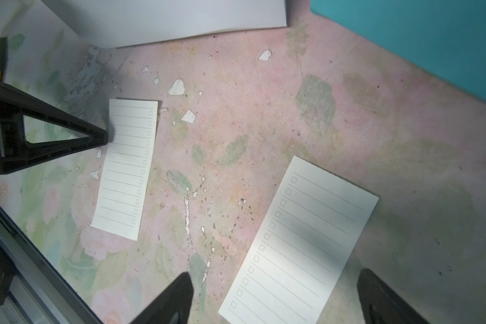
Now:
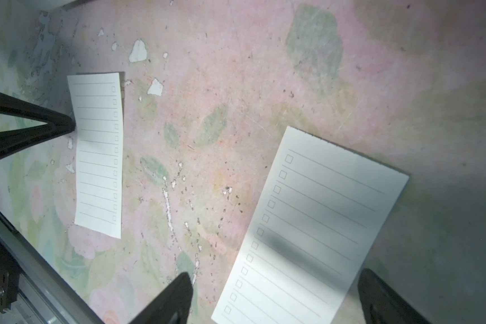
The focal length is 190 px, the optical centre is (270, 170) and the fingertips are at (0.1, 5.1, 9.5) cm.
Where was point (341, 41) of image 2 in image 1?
[335, 102]
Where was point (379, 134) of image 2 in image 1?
[359, 167]
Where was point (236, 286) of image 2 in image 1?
[242, 283]
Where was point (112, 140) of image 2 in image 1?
[142, 154]
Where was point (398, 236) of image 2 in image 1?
[371, 241]
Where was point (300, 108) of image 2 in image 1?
[304, 143]
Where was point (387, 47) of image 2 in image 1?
[365, 110]
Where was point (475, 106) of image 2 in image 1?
[419, 154]
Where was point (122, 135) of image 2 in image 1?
[152, 150]
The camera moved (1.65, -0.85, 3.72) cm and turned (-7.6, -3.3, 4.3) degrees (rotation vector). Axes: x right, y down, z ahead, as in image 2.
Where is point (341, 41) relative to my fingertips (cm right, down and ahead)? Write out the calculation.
Same point in image 1: (335, 102)
Lens distortion: small, but non-square pixels can throw off triangulation
Estimated depth: about 10.6 cm
Right of the camera: about 4.0 cm
Down from the camera: about -6.7 cm
From the fingertips = (right, down, depth) - fingertips = (4.0, -6.7, 10.6) - (0.1, 5.1, 9.5) = (3.9, -11.8, 1.1) cm
If I closed now, would that point be between the fingertips? no
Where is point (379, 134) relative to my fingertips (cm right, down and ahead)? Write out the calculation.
Same point in image 1: (359, 167)
Lens distortion: small
Corrected for the turn = (359, 167) rotated by (7.6, 3.3, -4.3) degrees = (373, 134)
Parallax in x = 373 - 379 = -6 px, too small to triangulate
Estimated depth: about 10.1 cm
Right of the camera = (x - centre x) * depth / focal length = (379 - 270) * 10.1 / 190 = 5.8 cm
Down from the camera = (y - centre y) * depth / focal length = (134 - 170) * 10.1 / 190 = -1.9 cm
From the fingertips = (right, down, depth) - fingertips = (5.8, -1.9, 10.1) - (0.1, 5.1, 9.5) = (5.7, -7.0, 0.6) cm
If I closed now, would that point be between the fingertips? no
